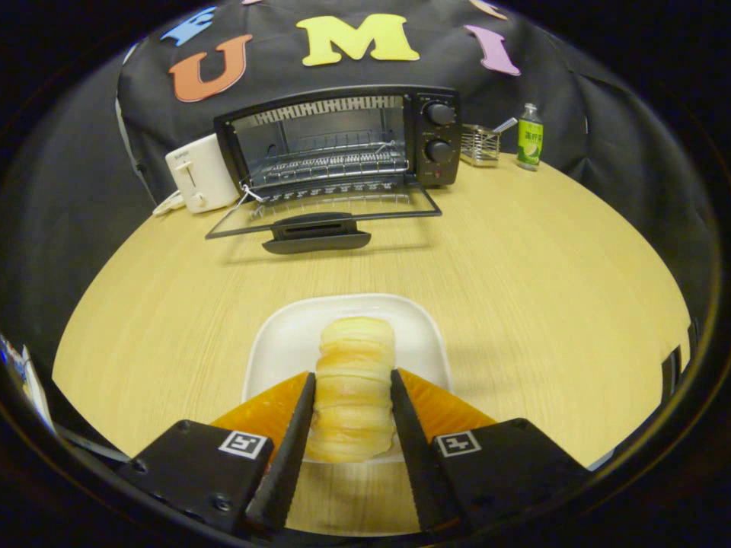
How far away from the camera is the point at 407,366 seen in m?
0.157

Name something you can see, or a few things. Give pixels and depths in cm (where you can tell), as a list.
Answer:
- white square plate (288,335): 18.2 cm
- black toaster oven (438,133): 26.2 cm
- white pop-up toaster (200,173): 30.8 cm
- wire rack (330,164)
- wire basket (480,145)
- green bottle (530,137): 36.8 cm

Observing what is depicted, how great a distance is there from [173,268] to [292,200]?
0.199 meters

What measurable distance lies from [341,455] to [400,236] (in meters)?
0.232

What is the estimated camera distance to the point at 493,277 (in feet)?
0.682

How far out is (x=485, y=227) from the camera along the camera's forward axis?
265 mm

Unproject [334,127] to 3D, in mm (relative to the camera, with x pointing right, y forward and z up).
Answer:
(-59, 428, 348)

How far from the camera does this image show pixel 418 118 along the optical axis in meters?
0.246

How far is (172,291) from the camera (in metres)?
0.237

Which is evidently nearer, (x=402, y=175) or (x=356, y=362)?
(x=356, y=362)

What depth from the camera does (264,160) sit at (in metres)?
0.362

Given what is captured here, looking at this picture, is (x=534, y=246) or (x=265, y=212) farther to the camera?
(x=265, y=212)

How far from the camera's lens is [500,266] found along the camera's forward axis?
0.713ft

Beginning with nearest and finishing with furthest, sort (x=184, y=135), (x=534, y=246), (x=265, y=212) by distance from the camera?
(x=534, y=246) < (x=265, y=212) < (x=184, y=135)

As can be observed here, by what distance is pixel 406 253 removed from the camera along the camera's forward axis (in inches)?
9.53

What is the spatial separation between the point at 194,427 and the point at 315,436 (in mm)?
66

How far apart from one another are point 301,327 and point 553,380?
20.4cm

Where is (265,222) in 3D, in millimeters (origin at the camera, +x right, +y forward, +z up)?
(-136, 316, 82)
